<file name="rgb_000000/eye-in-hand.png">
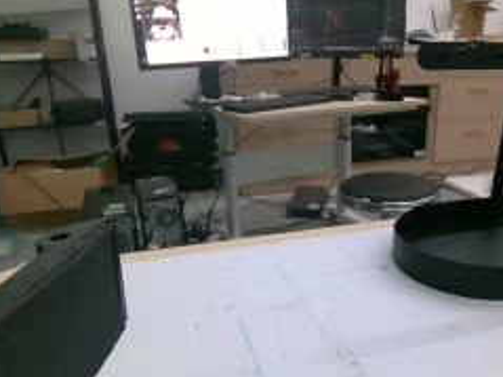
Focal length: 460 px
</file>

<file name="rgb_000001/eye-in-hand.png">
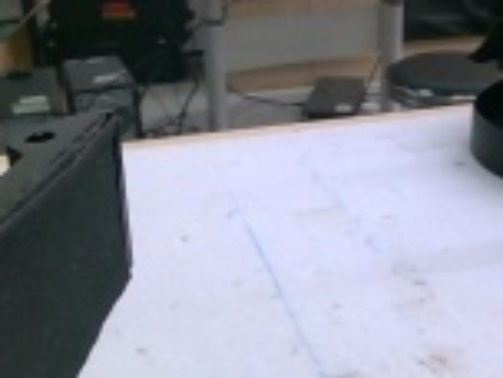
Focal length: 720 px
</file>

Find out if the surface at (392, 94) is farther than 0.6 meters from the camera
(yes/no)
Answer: yes
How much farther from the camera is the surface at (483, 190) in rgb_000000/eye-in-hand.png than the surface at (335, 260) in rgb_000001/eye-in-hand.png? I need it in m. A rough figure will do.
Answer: 2.3 meters
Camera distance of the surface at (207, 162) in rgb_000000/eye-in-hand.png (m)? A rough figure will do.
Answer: 2.8 meters
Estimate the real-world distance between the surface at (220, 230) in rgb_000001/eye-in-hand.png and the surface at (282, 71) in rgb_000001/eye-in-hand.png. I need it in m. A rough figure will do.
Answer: 2.4 meters
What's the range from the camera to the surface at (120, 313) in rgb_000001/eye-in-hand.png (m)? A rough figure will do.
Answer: 0.3 meters
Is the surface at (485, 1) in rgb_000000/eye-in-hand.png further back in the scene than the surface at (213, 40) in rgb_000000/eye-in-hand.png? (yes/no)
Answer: yes
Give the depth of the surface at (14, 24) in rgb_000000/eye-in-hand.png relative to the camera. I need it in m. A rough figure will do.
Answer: 2.7 meters
